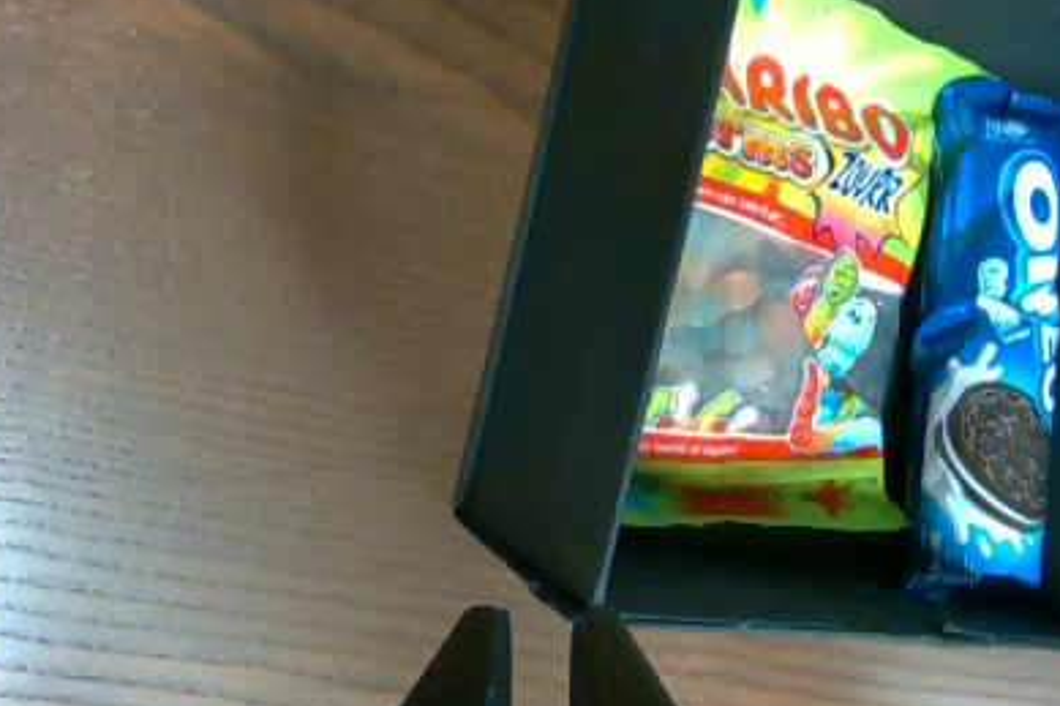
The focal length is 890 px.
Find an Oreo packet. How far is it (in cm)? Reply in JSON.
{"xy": [985, 350], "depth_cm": 28.9}
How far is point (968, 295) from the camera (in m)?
0.293
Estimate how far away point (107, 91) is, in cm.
21.3
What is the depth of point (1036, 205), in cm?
29.4
